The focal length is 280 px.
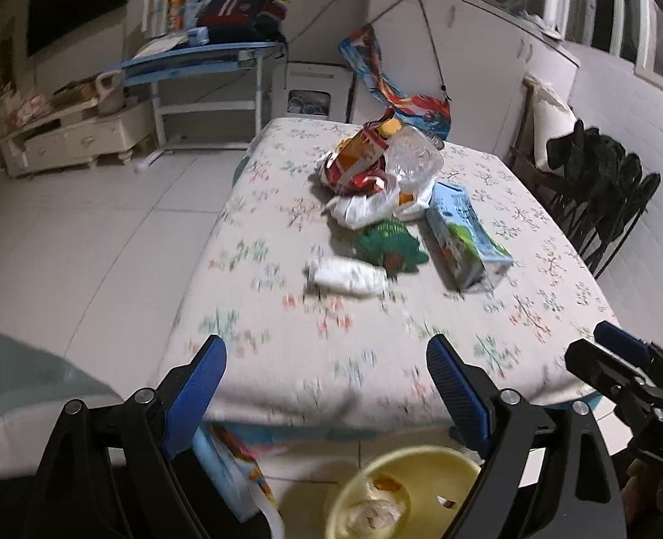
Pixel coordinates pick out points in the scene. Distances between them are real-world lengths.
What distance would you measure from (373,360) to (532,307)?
180mm

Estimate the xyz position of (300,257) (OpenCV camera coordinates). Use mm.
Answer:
(-26, -10, 238)

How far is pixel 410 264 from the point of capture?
0.233 m

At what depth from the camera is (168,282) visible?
714mm

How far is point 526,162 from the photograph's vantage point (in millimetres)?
1069

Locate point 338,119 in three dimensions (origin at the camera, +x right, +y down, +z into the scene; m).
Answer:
(0.038, -0.701, 1.186)

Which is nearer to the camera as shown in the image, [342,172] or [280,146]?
[342,172]

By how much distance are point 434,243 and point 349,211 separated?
4.06 inches

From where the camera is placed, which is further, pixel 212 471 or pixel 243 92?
pixel 243 92

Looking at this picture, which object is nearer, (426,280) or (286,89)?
(426,280)

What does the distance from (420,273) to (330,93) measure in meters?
1.169

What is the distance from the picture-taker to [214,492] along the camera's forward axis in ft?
0.616

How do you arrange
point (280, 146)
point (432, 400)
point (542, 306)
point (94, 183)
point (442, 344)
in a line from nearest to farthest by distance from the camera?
point (442, 344) < point (432, 400) < point (542, 306) < point (280, 146) < point (94, 183)

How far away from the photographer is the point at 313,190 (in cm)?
31.6

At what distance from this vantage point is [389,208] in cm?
22.6

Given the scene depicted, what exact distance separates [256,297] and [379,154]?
0.162 metres

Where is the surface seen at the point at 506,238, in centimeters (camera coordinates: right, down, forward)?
(22.1, -3.8, 30.7)

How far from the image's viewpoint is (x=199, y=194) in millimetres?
1024

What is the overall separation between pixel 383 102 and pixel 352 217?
43.62 inches

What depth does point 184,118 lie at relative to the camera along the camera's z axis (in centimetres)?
129.2

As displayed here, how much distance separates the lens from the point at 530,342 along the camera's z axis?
7.78 inches

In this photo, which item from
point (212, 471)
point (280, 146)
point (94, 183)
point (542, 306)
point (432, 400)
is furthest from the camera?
point (94, 183)

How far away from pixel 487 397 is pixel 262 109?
1443mm
